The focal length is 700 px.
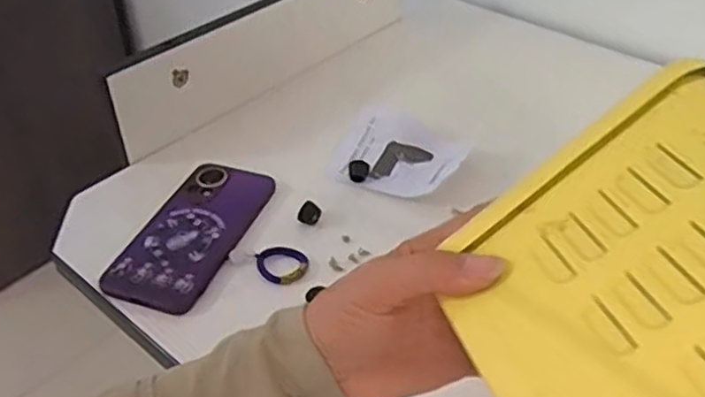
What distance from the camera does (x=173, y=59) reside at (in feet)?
2.091

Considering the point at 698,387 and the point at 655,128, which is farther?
the point at 655,128

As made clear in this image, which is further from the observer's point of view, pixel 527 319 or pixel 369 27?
pixel 369 27

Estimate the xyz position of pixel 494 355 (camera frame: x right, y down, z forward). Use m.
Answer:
(0.058, 0.064, 0.287)

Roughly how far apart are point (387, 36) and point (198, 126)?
0.280m

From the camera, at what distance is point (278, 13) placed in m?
0.709

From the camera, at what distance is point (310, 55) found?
0.782m

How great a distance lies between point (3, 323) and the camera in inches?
82.20

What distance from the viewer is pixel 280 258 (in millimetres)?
553

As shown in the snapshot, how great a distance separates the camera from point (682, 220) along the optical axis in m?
0.270

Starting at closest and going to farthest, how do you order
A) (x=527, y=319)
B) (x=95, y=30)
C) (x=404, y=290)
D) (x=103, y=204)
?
(x=527, y=319), (x=404, y=290), (x=103, y=204), (x=95, y=30)

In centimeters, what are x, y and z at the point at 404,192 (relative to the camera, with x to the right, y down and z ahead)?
(4.5, -0.5, 61.4)

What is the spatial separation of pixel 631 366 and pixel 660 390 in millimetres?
13

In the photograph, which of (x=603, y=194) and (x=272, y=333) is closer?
(x=603, y=194)

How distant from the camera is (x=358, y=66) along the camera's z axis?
0.819 m

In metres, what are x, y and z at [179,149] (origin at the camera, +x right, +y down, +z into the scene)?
(-0.169, -0.047, 0.684)

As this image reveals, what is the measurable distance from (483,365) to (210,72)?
0.470 metres

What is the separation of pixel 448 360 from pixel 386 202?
253mm

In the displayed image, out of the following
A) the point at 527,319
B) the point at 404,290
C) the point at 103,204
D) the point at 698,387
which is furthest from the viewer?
the point at 103,204

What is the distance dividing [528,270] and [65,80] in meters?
1.577

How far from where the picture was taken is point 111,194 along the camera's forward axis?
0.646 metres

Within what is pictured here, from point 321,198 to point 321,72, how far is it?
0.743ft

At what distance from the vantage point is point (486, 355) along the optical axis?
29.0 centimetres
